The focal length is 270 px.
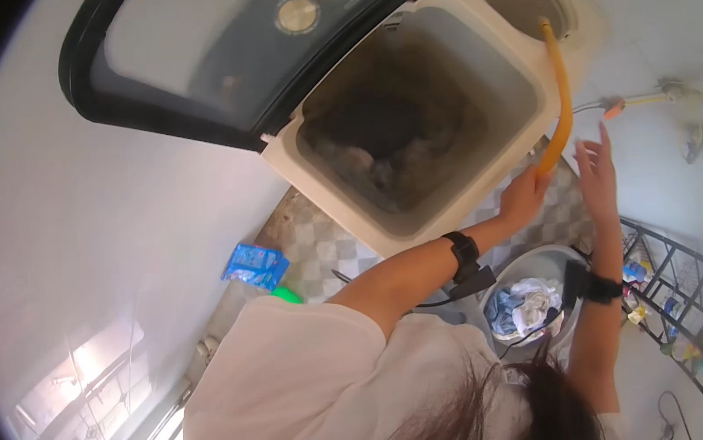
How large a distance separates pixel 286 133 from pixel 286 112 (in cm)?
3.9

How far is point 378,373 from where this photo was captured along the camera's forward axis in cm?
18.8

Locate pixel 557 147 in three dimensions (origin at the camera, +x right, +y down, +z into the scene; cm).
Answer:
(31.8, -12.1, 32.5)

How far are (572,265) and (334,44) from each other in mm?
502

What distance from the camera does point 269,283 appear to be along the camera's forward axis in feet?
4.82

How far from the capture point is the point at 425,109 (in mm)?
803

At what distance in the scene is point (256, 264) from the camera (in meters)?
1.33

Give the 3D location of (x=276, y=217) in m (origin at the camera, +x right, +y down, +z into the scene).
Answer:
(-0.391, -0.017, 1.394)

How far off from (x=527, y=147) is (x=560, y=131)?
101mm

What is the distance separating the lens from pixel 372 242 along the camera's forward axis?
46.4cm

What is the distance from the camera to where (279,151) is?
0.44m

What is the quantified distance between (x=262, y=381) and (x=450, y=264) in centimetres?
27.2

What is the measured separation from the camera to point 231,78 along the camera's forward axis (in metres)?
0.36

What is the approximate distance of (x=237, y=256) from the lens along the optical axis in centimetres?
125.2

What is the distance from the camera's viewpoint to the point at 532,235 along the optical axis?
48.24 inches

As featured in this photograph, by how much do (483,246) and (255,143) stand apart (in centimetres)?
39.5

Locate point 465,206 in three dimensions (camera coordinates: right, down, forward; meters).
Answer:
(0.198, -0.025, 0.448)
